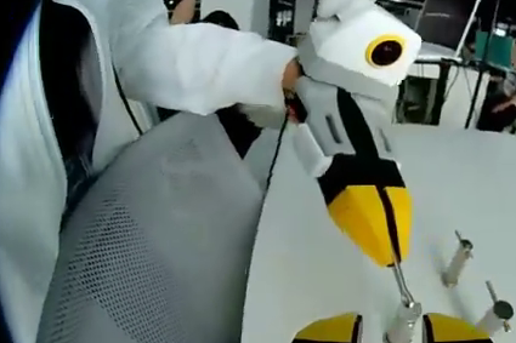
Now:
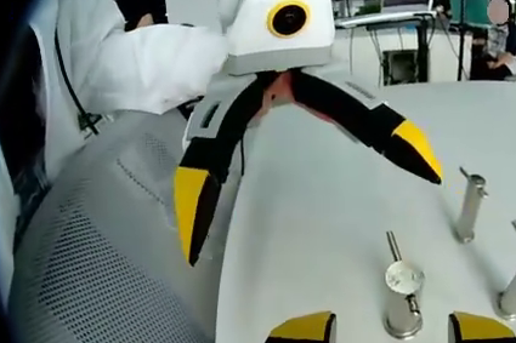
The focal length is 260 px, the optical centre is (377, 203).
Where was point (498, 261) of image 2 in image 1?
[472, 305]
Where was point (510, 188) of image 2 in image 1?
[493, 245]
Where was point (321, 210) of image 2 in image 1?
[338, 239]
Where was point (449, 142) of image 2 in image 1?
[451, 194]
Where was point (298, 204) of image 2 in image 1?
[318, 229]
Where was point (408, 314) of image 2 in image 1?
[403, 331]
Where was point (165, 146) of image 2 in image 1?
[206, 153]
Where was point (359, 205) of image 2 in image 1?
hidden
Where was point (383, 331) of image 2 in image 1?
out of view
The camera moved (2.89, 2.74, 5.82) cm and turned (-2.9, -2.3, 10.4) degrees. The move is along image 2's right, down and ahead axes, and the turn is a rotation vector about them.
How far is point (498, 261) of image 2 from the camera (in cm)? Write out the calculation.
In image 1: (472, 305)
Lens distortion: too large to triangulate
Depth by eye ≈ 19.6 cm
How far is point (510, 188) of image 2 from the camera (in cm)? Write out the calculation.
In image 1: (493, 245)
Lens distortion: too large to triangulate
Depth by eye ≈ 26.4 cm
